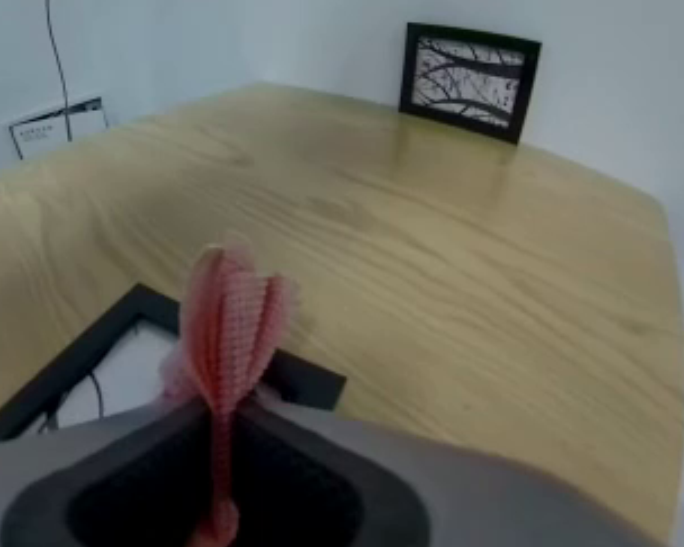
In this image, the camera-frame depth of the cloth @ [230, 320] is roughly 10.0 centimeters.
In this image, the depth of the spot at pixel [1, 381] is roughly 10.3 centimeters.
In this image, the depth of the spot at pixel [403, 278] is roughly 19.6 centimeters.
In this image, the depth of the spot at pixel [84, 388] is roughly 10.9 centimeters.
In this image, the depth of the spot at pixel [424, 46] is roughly 35.3 centimeters.
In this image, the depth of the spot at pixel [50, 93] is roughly 58.9 centimeters.
